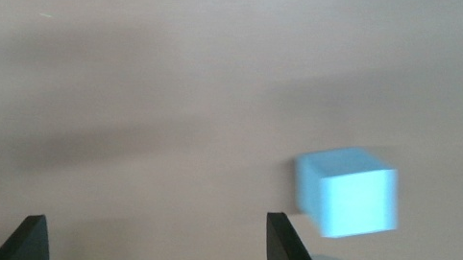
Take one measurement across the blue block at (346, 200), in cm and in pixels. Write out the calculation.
True size ~ 8.4 cm
Edge pixels: (345, 148), (348, 235)
Size in pixels = sqrt((348 - 345)**2 + (235 - 148)**2) = 87 px
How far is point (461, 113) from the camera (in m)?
0.385
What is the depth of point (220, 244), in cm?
38.8
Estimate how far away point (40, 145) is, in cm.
35.2
